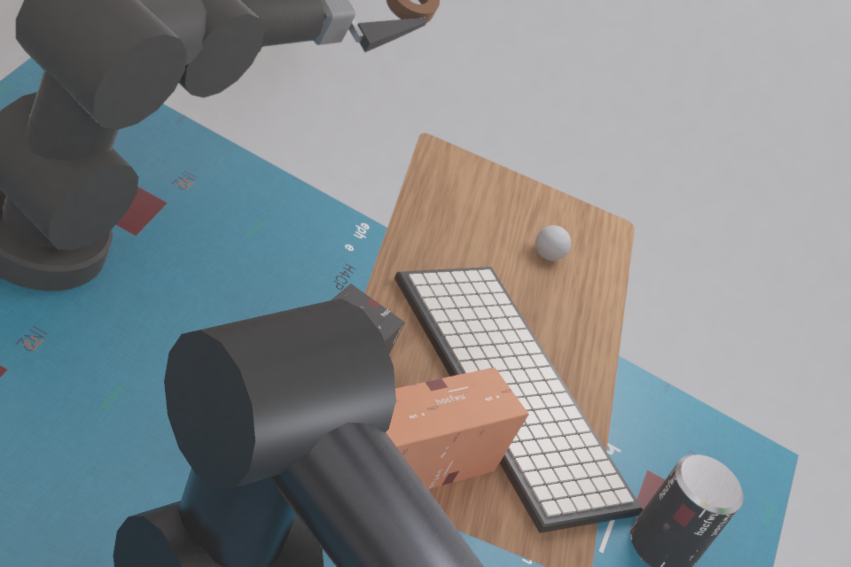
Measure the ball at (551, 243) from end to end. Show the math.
Real size ≈ 4.1 cm
Edge pixels: (540, 255), (565, 230)
Apparent size = √((565 - 540)² + (255 - 230)²) = 35 px
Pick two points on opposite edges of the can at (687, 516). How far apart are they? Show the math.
Real size ≈ 7.2 cm
Edge pixels: (656, 492), (715, 538)
Apparent size = √((715 - 656)² + (538 - 492)²) = 75 px
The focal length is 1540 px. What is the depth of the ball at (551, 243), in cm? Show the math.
Depth = focal length · real size / apparent size = 1540 · 4.1 / 35 = 180.4 cm
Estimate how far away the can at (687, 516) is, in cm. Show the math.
Depth = focal length · real size / apparent size = 1540 · 7.2 / 75 = 147.8 cm
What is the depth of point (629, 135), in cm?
344.9
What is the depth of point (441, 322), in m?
1.690
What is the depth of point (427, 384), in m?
1.494
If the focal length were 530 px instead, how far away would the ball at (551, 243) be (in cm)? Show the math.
Depth = focal length · real size / apparent size = 530 · 4.1 / 35 = 62.1 cm
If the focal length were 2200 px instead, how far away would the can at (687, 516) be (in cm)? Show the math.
Depth = focal length · real size / apparent size = 2200 · 7.2 / 75 = 211.2 cm
